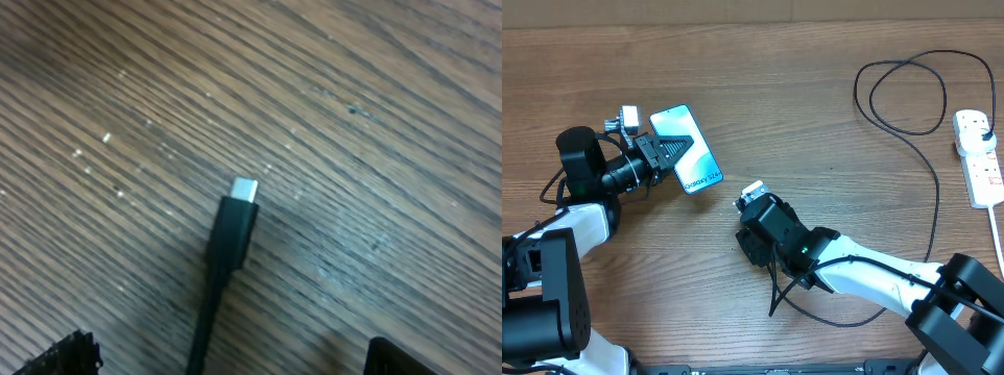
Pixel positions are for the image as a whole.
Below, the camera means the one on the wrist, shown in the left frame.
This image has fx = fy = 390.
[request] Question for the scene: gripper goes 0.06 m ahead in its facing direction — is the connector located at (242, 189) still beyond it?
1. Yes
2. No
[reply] 2
